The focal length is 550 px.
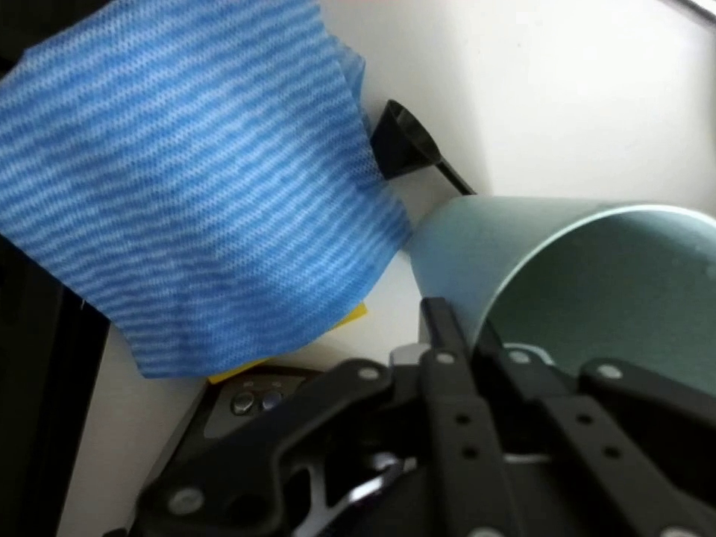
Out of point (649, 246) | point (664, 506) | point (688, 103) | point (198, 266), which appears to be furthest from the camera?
point (688, 103)

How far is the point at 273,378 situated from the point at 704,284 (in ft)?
0.631

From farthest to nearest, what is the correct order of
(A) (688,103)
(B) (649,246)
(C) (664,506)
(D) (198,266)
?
(A) (688,103) → (D) (198,266) → (B) (649,246) → (C) (664,506)

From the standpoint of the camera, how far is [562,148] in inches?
10.80

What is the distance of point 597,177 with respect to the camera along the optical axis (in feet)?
0.923

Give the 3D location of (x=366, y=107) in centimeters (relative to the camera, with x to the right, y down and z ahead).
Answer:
(0.4, -7.6, 25.6)

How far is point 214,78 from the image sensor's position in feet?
0.644

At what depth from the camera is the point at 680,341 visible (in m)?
0.176

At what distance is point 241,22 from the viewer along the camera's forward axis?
0.197 m

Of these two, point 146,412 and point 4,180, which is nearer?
point 4,180

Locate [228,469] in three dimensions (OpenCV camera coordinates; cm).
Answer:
(-2.1, 3.3, 9.0)

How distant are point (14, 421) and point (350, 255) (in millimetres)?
171

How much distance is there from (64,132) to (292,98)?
0.085 m

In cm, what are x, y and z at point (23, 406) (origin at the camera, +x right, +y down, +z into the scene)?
(-15.1, 6.3, 24.6)

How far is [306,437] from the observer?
0.099 meters

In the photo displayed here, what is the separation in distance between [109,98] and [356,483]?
0.470ft

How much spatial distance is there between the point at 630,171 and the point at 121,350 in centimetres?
27.6

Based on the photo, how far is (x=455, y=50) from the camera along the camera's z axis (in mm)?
254

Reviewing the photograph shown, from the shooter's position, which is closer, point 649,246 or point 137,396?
point 649,246

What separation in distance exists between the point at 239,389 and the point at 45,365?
0.086 meters

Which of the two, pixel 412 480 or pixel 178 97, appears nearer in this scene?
pixel 412 480

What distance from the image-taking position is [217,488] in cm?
8.6

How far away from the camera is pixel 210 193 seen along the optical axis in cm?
20.1
